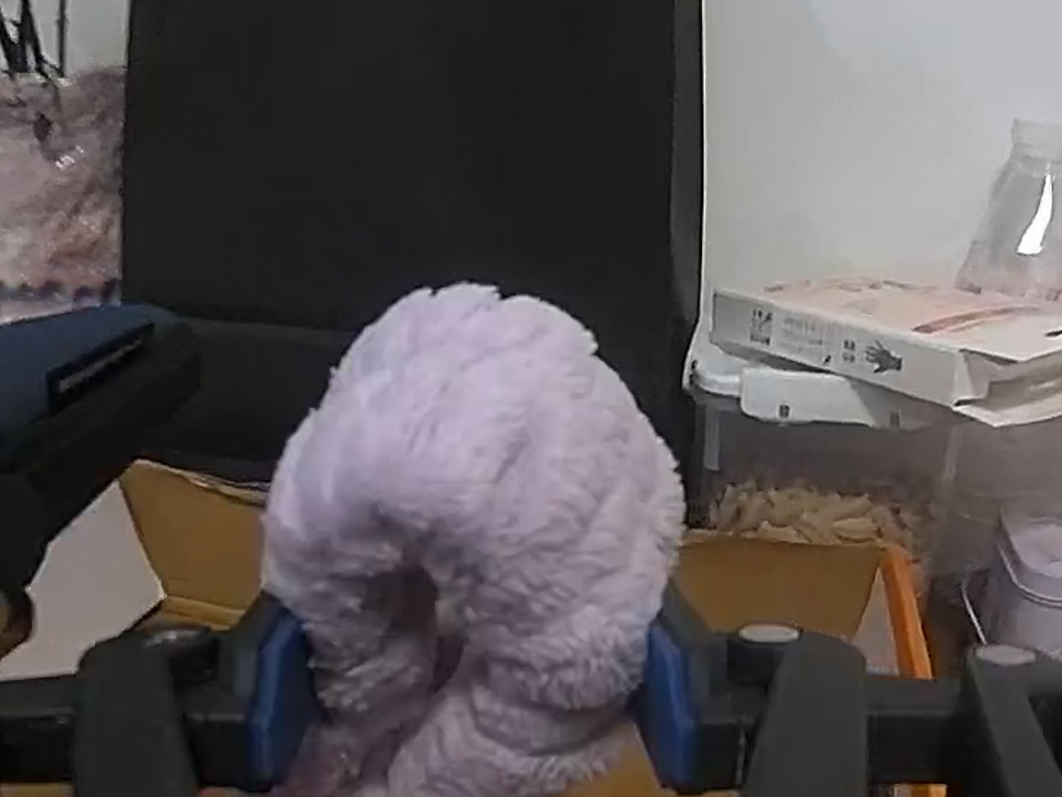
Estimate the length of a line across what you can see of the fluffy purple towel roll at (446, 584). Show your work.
True size ≈ 4.5 cm
Edges: (262, 572), (660, 599)
Size in the image = √((660 - 262)² + (599 - 572)²) = 399 px
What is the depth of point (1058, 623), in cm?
35.9
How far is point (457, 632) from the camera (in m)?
0.122
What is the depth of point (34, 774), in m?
0.088
